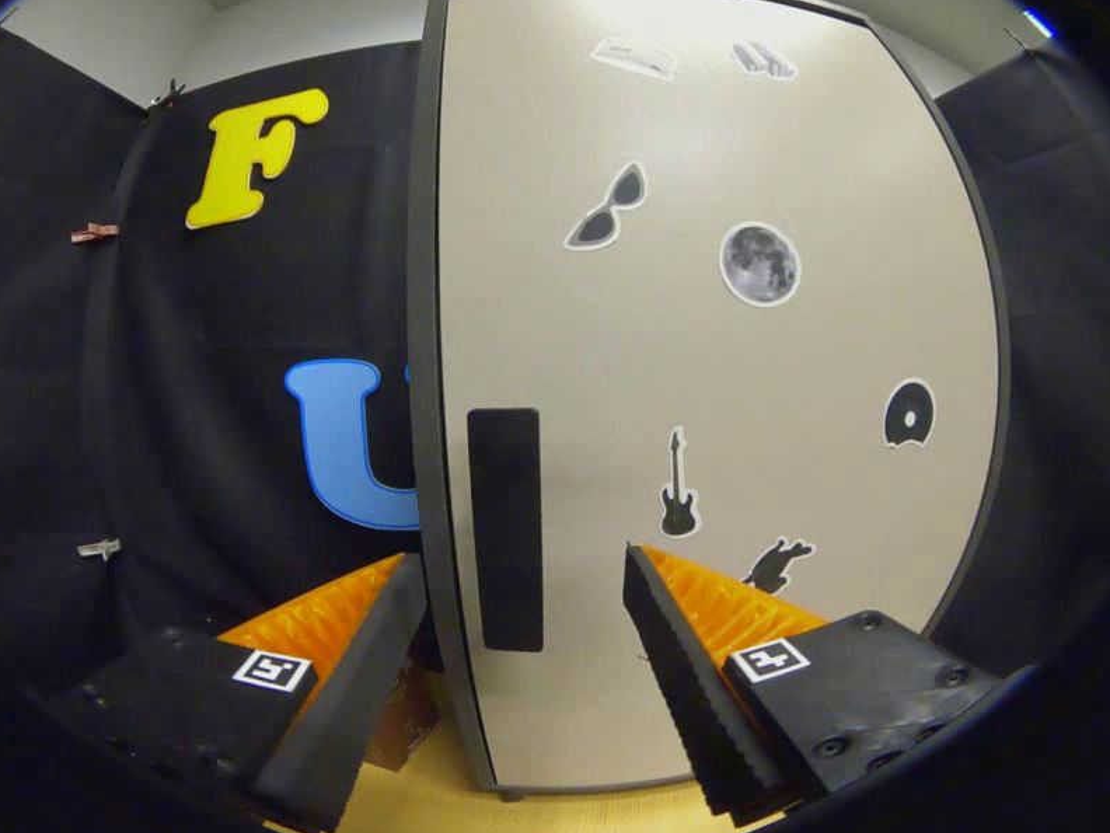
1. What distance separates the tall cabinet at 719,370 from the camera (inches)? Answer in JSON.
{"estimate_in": 8}
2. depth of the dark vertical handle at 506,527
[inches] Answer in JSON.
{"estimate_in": 8}
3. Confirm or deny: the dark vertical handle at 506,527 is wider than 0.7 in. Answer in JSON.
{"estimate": true}
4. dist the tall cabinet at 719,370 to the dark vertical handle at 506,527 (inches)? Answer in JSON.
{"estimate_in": 5}
